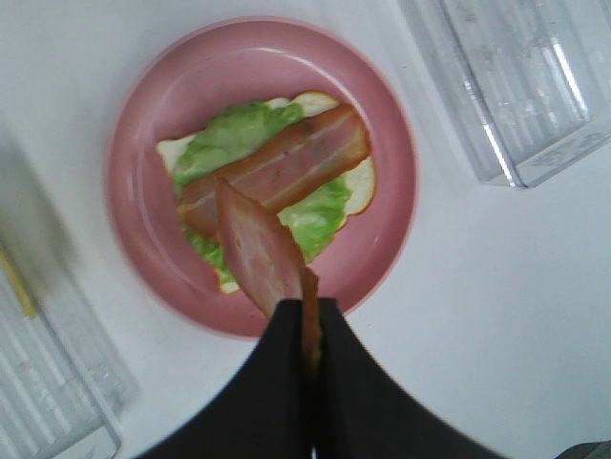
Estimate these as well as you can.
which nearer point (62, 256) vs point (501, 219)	point (62, 256)
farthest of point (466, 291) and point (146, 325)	point (466, 291)
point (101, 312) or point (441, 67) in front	point (101, 312)
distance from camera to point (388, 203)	0.346 m
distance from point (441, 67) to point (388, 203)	0.119 m
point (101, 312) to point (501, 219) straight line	0.308 m
